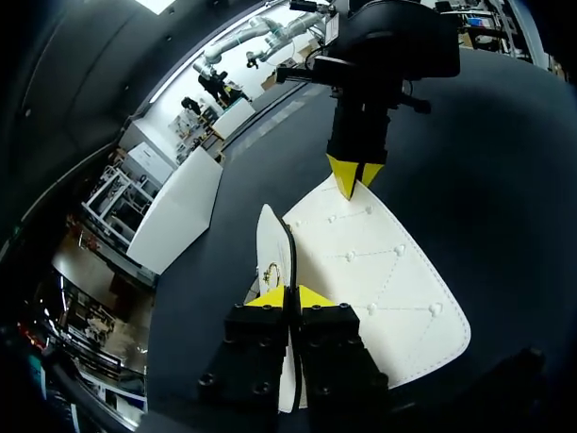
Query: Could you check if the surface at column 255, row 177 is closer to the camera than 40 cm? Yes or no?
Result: no
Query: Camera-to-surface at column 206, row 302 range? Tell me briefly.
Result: About 31.4 cm.
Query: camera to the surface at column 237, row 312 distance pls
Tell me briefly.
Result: Somewhere near 8.2 cm.
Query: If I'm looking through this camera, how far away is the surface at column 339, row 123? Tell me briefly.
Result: Roughly 15.3 cm from the viewpoint.
